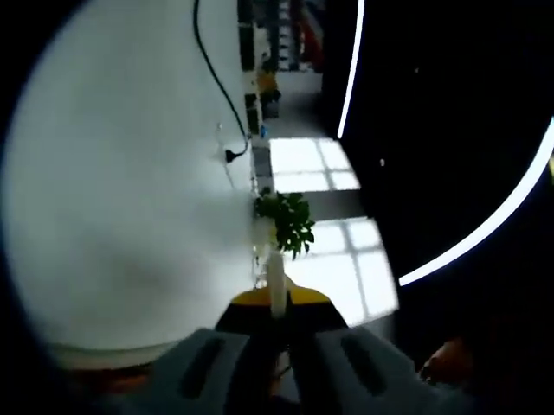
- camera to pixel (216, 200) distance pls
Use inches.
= 13.8
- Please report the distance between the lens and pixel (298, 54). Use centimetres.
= 335.2
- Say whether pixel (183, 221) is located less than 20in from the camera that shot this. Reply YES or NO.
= YES.
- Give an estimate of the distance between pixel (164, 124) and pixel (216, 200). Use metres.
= 0.216
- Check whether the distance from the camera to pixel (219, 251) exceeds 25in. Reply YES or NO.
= NO.
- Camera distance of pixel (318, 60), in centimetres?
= 355.6
